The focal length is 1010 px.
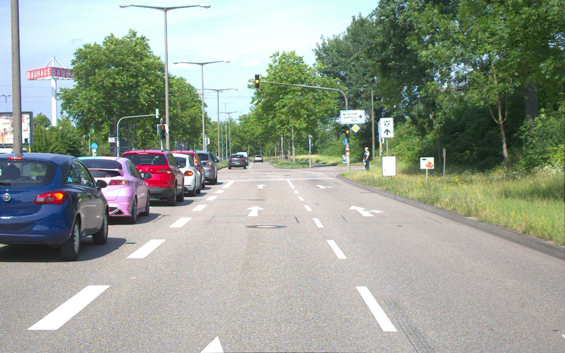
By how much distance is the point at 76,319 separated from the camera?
9.12 m

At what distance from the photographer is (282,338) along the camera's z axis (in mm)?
8291

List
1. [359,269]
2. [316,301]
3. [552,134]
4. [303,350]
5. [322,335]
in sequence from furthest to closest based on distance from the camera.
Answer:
[552,134]
[359,269]
[316,301]
[322,335]
[303,350]

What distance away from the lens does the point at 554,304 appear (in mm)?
10160

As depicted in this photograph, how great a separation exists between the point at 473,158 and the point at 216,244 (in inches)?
1468

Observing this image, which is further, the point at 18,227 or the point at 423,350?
the point at 18,227

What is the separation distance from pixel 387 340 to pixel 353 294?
8.67 feet

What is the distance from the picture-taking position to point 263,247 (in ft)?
52.9

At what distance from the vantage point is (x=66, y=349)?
308 inches

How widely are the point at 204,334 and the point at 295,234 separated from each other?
1013 cm

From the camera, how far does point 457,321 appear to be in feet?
30.0

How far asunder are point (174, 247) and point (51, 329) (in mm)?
7441

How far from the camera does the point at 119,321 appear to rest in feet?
29.7

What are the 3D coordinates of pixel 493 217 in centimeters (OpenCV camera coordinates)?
(428, 89, 2025)

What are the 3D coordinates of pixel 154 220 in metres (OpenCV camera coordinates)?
(-2.76, 1.04, 22.05)

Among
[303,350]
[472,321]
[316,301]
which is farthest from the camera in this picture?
[316,301]

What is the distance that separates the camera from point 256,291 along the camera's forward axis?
11171mm

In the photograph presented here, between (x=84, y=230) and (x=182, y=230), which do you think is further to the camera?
(x=182, y=230)

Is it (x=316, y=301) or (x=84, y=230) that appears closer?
(x=316, y=301)

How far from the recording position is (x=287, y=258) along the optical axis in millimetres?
14579

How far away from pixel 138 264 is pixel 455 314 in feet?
17.9

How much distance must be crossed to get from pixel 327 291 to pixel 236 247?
16.8ft

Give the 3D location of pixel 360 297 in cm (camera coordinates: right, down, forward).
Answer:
(83, 131, 1059)
